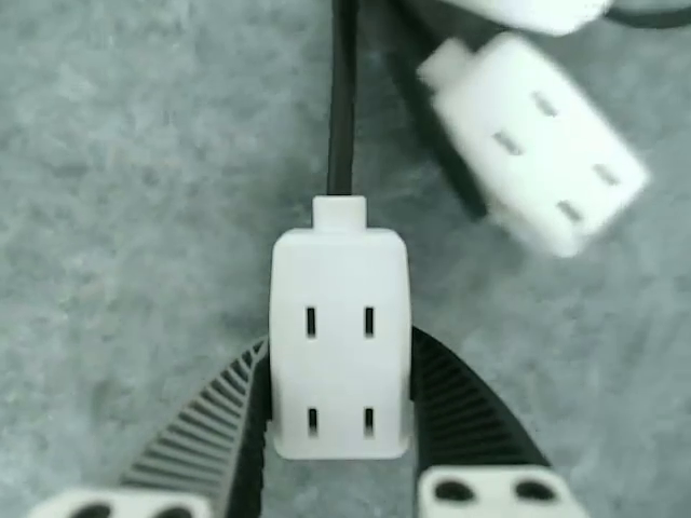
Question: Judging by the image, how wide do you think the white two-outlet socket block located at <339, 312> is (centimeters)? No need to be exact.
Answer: Somewhere near 3 centimeters.

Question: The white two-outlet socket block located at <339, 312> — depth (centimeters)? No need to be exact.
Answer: Roughly 10 centimeters.

